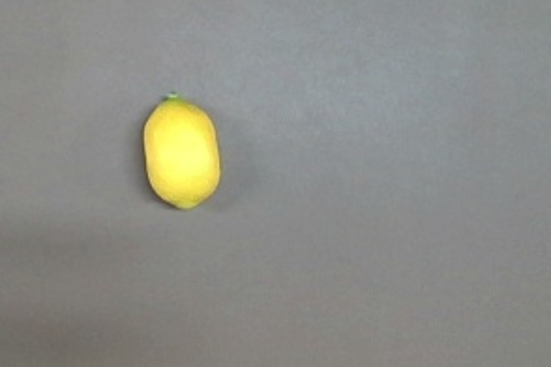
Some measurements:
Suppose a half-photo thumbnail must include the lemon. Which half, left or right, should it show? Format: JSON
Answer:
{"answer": "left"}
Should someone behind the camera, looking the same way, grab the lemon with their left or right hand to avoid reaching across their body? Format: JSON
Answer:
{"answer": "left"}
